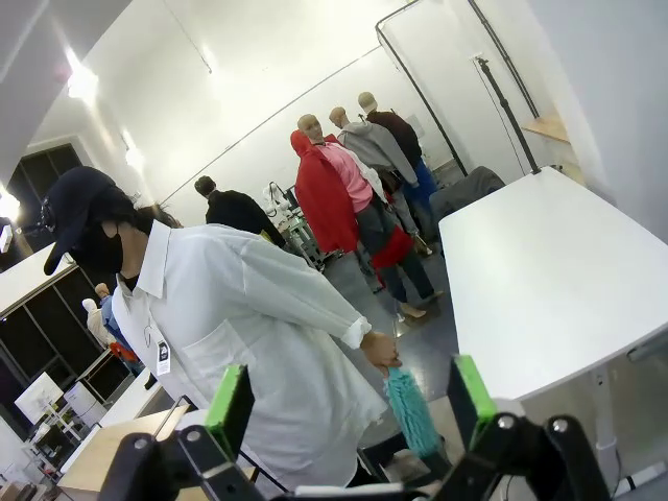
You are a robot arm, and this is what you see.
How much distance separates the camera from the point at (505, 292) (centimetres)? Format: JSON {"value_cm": 91}
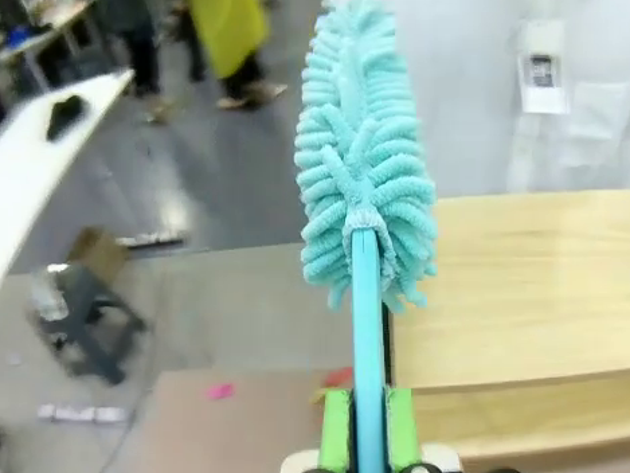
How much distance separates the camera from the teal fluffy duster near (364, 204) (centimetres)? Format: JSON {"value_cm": 18}
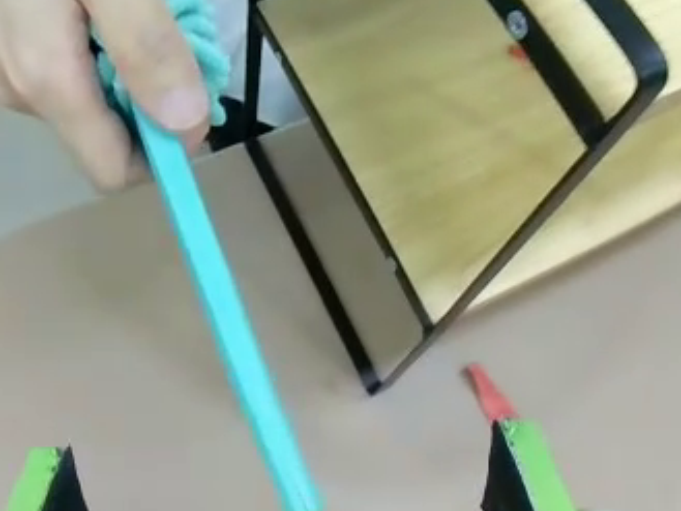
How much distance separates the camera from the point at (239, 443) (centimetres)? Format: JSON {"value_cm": 47}
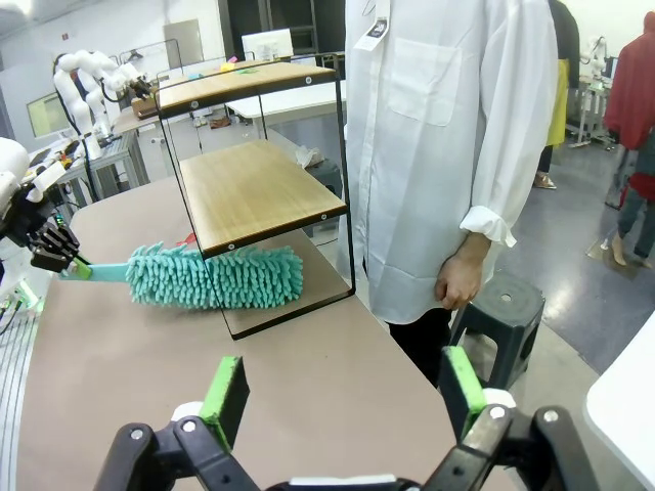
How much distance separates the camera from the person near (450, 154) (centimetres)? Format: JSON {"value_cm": 56}
